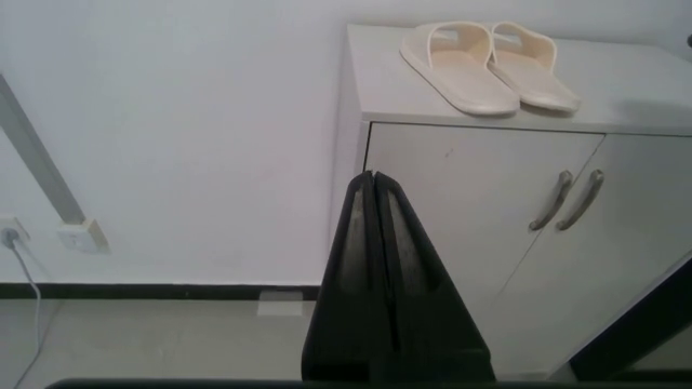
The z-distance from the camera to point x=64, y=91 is 59.8 centimeters.
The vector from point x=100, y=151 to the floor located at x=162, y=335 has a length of 50.9 centimeters.
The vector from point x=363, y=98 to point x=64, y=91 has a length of 56.3 centimeters.
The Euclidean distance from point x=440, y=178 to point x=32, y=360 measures 106.2 centimeters.
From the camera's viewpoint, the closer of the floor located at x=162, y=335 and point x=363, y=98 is point x=363, y=98.
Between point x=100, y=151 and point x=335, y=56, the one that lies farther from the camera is point x=100, y=151.
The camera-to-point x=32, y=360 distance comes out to 85.1 centimeters.
